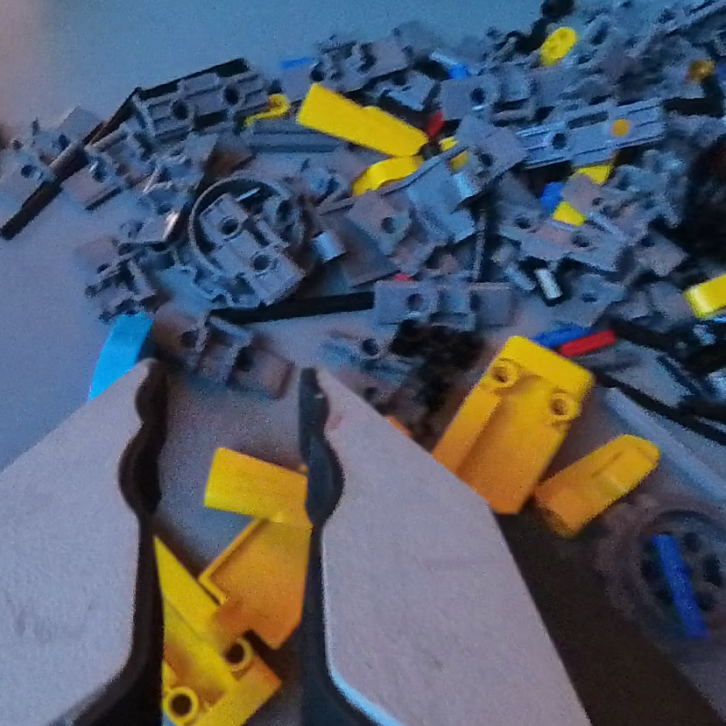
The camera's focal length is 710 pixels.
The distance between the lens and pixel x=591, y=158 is 23 centimetres.
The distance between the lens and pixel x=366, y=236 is 21 centimetres.
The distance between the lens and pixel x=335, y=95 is 22 centimetres.
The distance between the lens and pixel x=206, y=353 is 19 centimetres.
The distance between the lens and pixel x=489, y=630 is 8 centimetres.
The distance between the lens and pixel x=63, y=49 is 22 centimetres.
